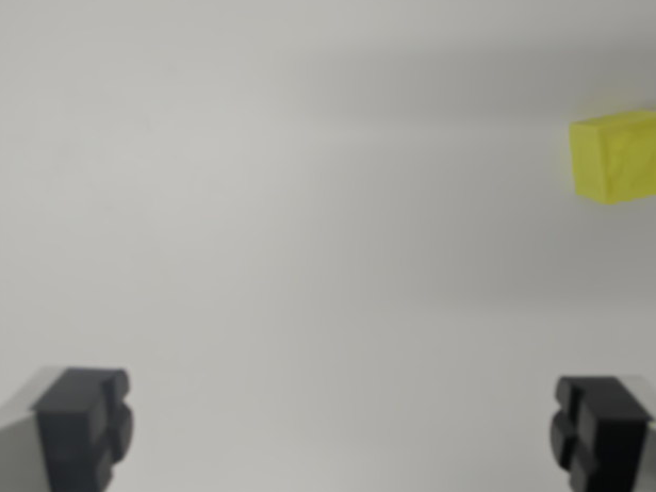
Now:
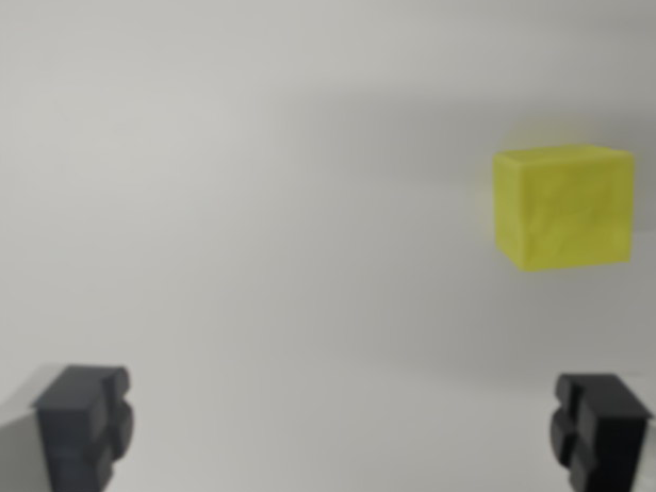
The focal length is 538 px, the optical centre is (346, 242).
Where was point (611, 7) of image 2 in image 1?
[647, 9]
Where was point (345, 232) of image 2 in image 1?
[460, 196]
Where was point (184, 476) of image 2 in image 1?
[347, 397]
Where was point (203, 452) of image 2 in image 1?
[361, 376]
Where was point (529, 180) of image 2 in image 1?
[605, 138]
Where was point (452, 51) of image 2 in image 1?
[532, 53]
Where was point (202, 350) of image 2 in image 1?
[357, 297]
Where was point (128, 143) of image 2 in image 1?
[299, 146]
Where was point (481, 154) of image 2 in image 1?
[560, 126]
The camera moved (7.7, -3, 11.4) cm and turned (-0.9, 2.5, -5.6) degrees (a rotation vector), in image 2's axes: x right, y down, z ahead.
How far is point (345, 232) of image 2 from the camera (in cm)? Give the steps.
Match in image 1: (460, 196)
Lens distortion: small
With the camera's turn undone = (460, 196) rotated by (0.9, -2.5, 5.6) degrees = (440, 198)
Disparity in x = 440 − 345 = 95 px
Pixels from centre = 440 − 346 = 94 px
Depth = (focal length × move right − pixels from centre × move ahead) ÷ disparity = (538 × 7.7 − 94 × 11.4) ÷ 95 = (4142.6 − 1071.6) ÷ 95 = 3071 ÷ 95 = 32.3 cm
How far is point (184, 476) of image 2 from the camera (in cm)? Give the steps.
Match in image 1: (347, 397)
Lens distortion: small
With the camera's turn undone = (347, 397) rotated by (0.9, -2.5, 5.6) degrees = (309, 386)
Disparity in x = 309 − 184 = 125 px
Pixels from centre = 309 − 346 = -37 px
Depth = (focal length × move right − pixels from centre × move ahead) ÷ disparity = (538 × 7.7 − (-37) × 11.4) ÷ 125 = (4142.6 − (-421.8)) ÷ 125 = 4564.4 ÷ 125 = 36.5 cm
